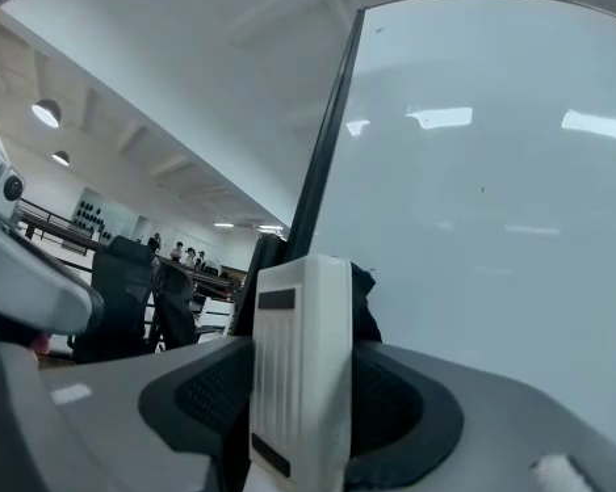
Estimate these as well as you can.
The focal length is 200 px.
The distance between the lens and point <319, 176> is 0.18 m.
The estimated depth of point <410, 108> from the camera is 0.18 m.
Of point <234, 158> and point <188, 104>, the one in front from the camera's view is point <188, 104>.
Point <350, 121> has a depth from the camera of 0.19 m.
Of point <216, 167> and point <179, 112>, the one farther from the camera is point <216, 167>.
The vector from point <410, 108> to point <179, 112> has a length of 2.46 m.
